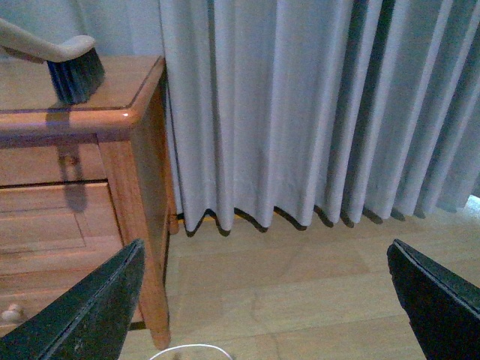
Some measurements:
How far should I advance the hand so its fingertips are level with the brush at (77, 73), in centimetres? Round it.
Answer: ~32 cm.
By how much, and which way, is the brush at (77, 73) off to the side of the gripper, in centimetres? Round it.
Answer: 22 cm left.
